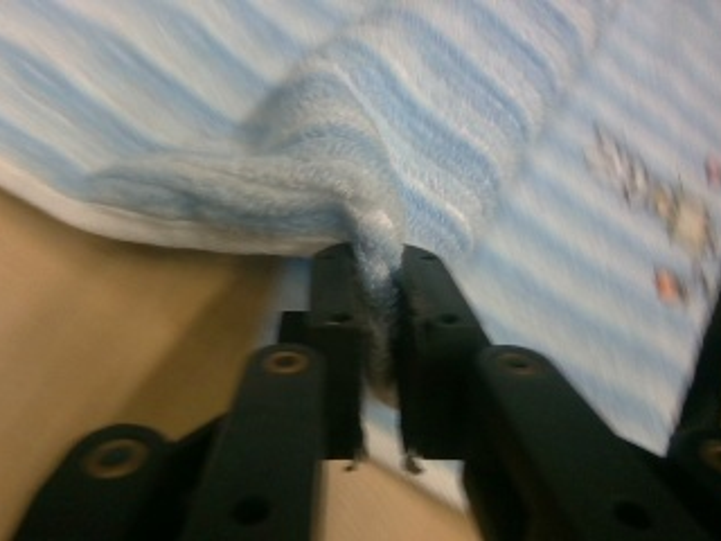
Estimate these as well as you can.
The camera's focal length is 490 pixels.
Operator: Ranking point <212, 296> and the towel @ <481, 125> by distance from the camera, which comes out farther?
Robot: The towel @ <481, 125>
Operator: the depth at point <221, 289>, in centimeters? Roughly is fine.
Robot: Roughly 12 cm
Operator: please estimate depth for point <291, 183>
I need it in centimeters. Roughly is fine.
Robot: Roughly 11 cm
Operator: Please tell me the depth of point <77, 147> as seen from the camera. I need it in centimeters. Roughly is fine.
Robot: Roughly 13 cm
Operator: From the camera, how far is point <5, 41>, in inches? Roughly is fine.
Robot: Roughly 5 in
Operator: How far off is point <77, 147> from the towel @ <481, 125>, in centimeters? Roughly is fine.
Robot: Roughly 13 cm
